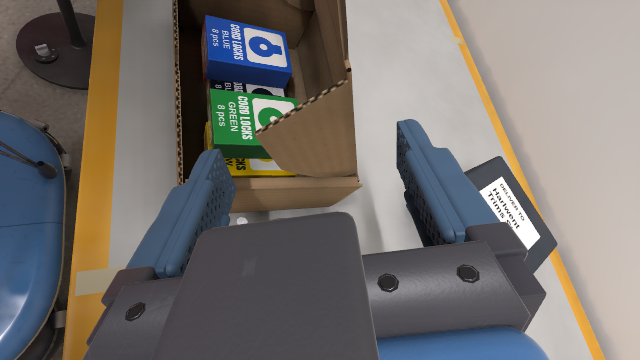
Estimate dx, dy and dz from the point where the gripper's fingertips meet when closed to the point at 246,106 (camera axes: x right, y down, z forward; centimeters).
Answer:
(-5.8, -5.0, 9.3)

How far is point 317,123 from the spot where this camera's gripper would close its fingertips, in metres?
0.019

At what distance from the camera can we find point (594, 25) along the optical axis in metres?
0.430

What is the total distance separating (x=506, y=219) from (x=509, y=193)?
37mm

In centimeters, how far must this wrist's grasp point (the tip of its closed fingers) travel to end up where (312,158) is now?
4.5

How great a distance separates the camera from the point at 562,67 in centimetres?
46.5

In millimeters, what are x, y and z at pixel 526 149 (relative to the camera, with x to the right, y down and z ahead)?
(362, -54, 514)

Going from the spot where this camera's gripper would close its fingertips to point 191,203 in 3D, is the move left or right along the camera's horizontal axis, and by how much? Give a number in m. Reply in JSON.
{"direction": "left", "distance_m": 0.047}

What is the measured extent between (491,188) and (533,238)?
0.228 feet

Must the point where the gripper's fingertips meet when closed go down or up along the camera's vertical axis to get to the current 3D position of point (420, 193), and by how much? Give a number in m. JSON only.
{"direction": "down", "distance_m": 0.018}

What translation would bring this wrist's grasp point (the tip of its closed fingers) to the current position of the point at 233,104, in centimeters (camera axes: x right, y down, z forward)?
(-6.8, -5.1, 8.8)

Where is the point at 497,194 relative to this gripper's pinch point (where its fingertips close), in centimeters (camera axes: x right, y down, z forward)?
(19.8, 2.8, 16.1)

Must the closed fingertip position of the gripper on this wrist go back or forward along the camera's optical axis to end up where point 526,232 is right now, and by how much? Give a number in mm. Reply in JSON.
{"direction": "forward", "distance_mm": 157}

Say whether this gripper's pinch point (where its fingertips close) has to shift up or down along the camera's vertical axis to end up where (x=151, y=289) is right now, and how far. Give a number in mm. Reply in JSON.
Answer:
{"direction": "down", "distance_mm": 41}

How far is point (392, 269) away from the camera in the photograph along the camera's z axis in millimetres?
69

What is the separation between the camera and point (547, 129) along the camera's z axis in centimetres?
48.5

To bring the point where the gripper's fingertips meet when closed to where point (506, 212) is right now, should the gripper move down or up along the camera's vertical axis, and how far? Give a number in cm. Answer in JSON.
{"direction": "down", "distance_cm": 4.7}

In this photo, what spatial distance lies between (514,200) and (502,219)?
0.129 ft

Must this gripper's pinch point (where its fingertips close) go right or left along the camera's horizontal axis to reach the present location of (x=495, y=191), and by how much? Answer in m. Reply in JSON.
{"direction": "right", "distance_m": 0.196}

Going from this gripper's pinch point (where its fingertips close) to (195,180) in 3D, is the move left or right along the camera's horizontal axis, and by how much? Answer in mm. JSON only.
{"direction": "left", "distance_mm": 51}
